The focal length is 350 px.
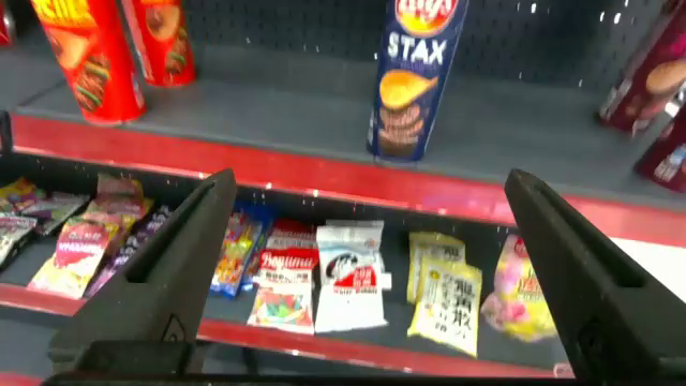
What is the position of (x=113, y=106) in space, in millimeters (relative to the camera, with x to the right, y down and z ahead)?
(-245, -93, 374)

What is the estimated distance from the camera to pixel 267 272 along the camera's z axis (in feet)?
2.360

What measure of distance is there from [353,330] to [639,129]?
563 millimetres

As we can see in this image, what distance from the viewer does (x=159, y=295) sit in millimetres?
72

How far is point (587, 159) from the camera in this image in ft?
1.432

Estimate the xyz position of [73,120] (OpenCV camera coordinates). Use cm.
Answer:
(-29.8, -8.1, 38.9)

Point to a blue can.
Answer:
(417, 74)

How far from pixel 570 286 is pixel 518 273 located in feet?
2.068

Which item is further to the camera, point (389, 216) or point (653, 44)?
point (389, 216)

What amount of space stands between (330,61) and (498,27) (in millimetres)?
275

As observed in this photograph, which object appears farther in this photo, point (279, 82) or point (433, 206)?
point (279, 82)

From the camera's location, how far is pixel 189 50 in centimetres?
47.4

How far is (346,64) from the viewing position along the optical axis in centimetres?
58.7

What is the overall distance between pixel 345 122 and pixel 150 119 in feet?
0.743

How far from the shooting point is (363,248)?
0.751 m

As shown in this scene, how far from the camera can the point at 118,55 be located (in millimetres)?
355

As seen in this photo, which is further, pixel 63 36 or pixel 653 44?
pixel 653 44

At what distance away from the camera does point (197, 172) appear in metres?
0.392
